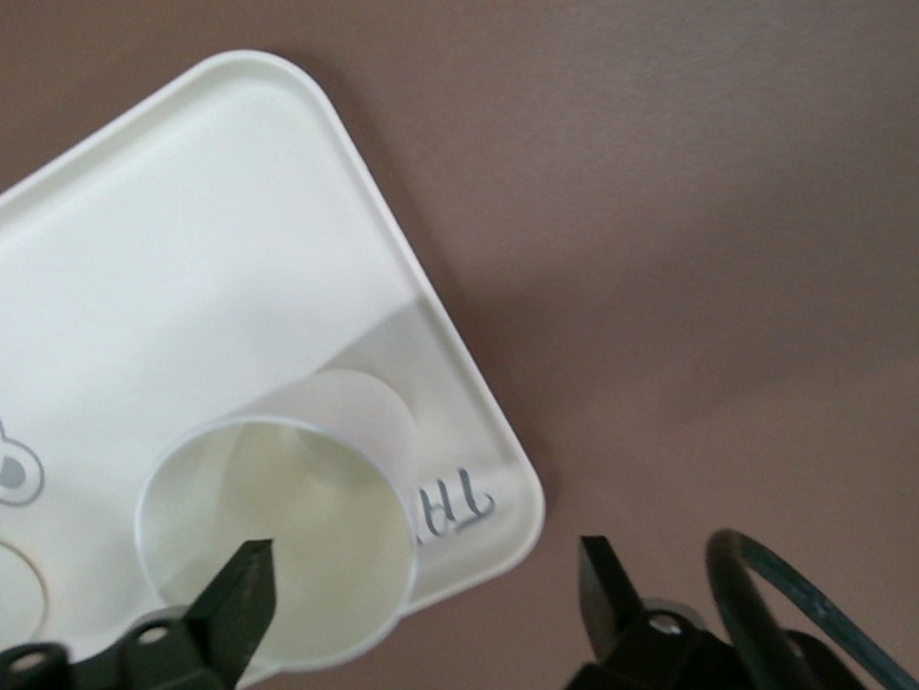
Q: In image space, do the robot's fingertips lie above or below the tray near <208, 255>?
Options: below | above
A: below
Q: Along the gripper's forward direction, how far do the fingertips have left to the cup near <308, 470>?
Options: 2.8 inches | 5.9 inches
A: 2.8 inches
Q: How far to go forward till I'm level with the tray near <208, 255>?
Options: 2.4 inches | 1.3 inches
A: 2.4 inches
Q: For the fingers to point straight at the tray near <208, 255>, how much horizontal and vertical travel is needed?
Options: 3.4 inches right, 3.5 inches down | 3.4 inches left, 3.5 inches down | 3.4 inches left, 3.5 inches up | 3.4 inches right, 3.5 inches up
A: 3.4 inches left, 3.5 inches up
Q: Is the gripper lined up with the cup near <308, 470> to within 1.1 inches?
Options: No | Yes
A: No
